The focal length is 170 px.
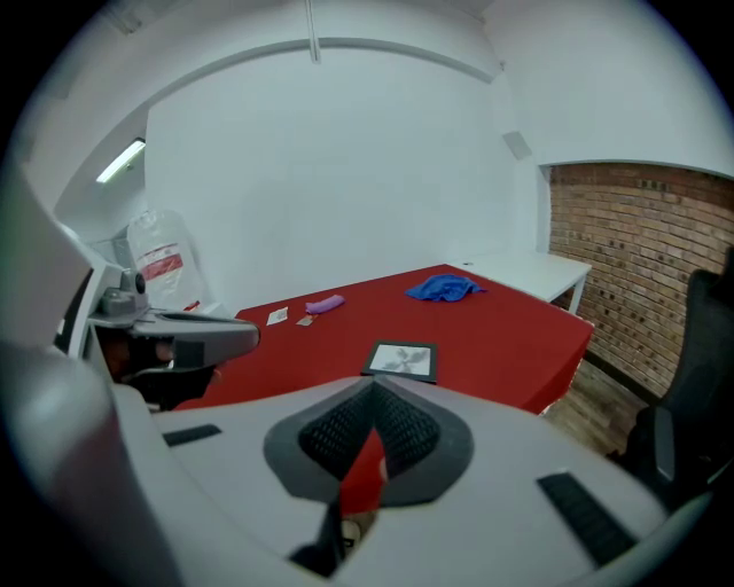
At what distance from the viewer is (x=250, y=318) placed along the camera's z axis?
69.1 cm

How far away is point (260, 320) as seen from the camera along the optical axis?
655 millimetres

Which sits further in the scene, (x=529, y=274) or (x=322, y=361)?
(x=529, y=274)

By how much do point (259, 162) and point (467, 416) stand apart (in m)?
1.005

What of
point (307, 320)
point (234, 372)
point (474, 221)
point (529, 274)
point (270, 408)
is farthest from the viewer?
point (474, 221)

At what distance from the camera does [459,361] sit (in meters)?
0.336

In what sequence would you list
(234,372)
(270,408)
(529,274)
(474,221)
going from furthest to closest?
1. (474,221)
2. (529,274)
3. (234,372)
4. (270,408)

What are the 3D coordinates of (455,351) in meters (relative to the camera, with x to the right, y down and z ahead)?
(0.195, 0.137, 0.365)

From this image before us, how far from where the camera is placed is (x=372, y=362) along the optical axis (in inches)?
14.58

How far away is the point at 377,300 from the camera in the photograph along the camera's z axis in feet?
2.209

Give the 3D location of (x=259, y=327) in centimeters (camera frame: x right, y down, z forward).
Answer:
(-43.8, 13.9, 60.7)

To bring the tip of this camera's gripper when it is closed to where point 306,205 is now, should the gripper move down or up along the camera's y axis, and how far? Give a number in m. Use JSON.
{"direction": "up", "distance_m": 0.454}

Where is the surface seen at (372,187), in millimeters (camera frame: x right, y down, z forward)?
(5, -512, 773)

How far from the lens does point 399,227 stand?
34.33 inches

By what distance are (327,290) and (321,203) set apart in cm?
42.5

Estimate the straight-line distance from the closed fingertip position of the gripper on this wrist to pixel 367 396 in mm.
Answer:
15

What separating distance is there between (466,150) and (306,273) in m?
1.187

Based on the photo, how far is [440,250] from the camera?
97.4 cm

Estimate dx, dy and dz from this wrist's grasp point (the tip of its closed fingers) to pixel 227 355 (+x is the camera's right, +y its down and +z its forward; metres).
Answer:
(-0.106, -0.002, 0.003)

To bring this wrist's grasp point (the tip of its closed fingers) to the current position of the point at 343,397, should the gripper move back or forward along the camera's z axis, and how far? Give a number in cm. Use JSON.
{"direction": "back", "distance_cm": 2.8}

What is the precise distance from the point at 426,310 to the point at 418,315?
44mm

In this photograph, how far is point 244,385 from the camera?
13.50 inches

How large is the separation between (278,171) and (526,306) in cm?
112.8

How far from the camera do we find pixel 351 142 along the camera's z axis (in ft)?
2.213

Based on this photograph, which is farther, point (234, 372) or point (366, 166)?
point (366, 166)

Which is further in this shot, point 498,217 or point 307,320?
point 498,217

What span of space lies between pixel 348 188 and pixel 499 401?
36.19 inches
